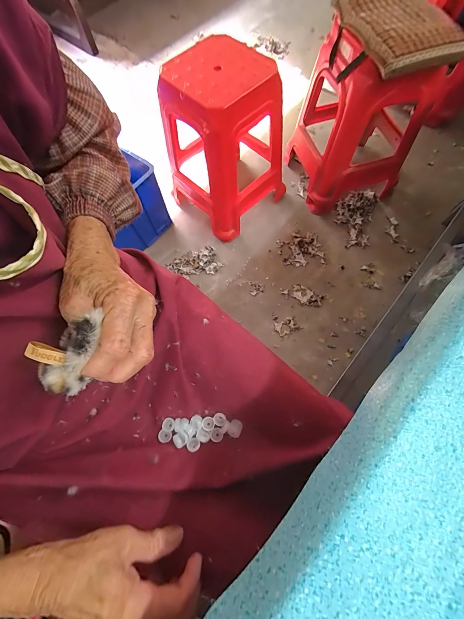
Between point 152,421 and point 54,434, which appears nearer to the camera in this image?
point 54,434

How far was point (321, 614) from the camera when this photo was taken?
15.0 centimetres

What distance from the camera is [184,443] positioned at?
33.6cm

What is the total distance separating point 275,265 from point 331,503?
983 millimetres

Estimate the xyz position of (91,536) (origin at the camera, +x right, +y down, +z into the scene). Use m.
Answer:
(-0.125, 0.202, 0.235)

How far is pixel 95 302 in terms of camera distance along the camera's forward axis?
209 mm

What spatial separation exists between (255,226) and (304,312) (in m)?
0.437

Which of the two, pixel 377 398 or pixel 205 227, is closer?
pixel 377 398

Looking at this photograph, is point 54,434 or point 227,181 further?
point 227,181

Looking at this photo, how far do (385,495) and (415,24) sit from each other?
113.7cm

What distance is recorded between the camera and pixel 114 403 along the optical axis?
321mm

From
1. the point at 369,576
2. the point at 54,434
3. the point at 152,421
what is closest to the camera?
the point at 369,576

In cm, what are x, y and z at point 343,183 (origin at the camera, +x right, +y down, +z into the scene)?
(45.2, -51.0, 107.1)

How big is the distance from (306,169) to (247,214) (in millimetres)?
353

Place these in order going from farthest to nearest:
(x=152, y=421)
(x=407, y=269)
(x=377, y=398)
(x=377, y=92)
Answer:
(x=407, y=269), (x=377, y=92), (x=152, y=421), (x=377, y=398)

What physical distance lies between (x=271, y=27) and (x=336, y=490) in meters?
2.464

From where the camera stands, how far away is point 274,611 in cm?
15.4

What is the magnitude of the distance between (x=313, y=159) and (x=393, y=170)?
0.320 metres

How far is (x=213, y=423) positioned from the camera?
13.60 inches

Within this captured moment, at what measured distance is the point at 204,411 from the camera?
34.8 cm

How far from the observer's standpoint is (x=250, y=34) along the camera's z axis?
161.0 centimetres

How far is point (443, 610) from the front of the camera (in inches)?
5.82

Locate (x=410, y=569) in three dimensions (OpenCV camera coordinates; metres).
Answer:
(0.105, 0.153, 0.155)
